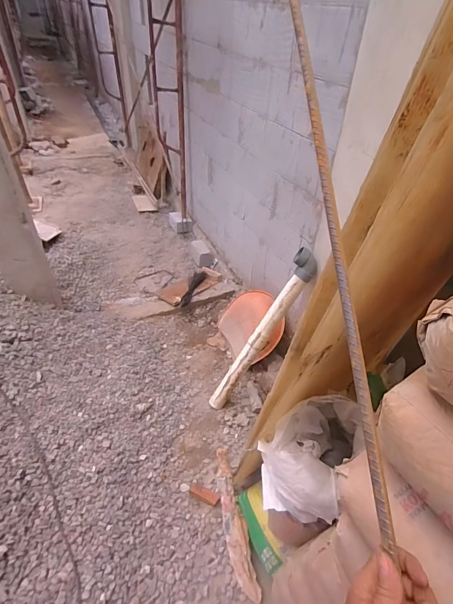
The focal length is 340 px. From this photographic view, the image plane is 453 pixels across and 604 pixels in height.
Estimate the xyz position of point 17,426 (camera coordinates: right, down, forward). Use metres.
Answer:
(-0.811, 0.502, 1.415)

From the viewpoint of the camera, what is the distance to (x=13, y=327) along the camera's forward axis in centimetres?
176.0

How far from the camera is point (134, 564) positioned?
119.8 cm

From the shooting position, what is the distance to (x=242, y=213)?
2.296 meters

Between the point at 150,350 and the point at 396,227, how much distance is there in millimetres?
1865

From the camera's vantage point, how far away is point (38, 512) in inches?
48.42

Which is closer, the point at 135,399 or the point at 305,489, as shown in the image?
the point at 305,489

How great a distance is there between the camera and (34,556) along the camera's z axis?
1.139m

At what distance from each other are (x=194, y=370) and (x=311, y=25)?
5.464 ft

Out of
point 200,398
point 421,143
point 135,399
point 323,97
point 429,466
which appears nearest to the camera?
point 421,143

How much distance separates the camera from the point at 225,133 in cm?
219.4

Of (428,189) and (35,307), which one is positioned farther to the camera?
(35,307)

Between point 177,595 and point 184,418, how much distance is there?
2.410ft

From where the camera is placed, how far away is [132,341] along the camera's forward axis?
6.908 feet

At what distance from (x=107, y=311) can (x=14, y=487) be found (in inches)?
52.47

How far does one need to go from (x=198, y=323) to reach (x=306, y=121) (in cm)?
144.1

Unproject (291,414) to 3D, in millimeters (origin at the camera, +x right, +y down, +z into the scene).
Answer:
(176, 299, 860)

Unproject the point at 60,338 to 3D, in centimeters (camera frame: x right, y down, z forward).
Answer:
(-83.7, 20.2, 185.8)

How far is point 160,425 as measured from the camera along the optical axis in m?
1.650

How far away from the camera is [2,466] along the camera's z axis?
1272mm

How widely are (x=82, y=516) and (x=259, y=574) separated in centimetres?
67.6

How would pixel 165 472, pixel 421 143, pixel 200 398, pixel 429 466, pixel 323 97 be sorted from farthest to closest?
pixel 200 398
pixel 165 472
pixel 323 97
pixel 429 466
pixel 421 143

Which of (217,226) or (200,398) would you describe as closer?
(200,398)
